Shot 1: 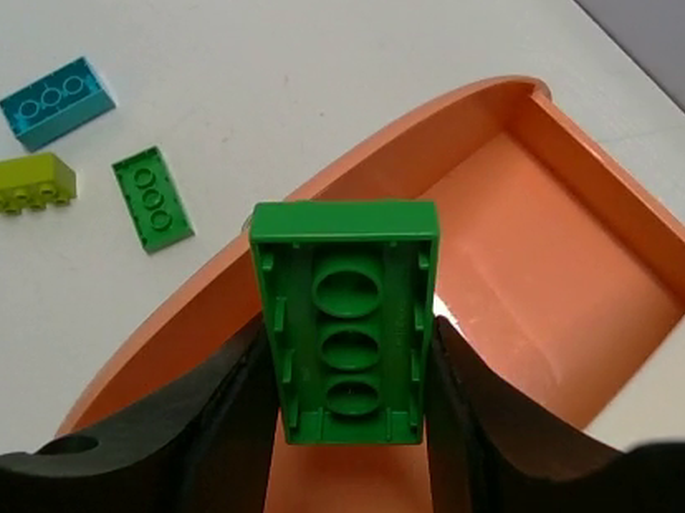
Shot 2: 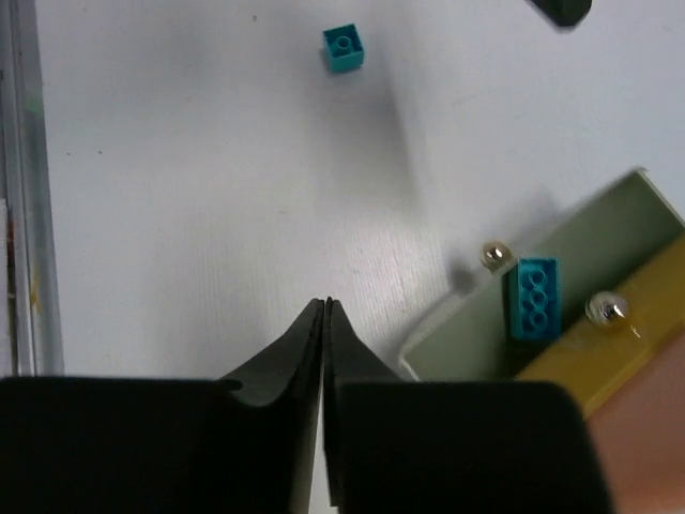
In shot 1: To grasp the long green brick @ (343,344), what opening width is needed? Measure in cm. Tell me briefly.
Around 3.1 cm, I'd say.
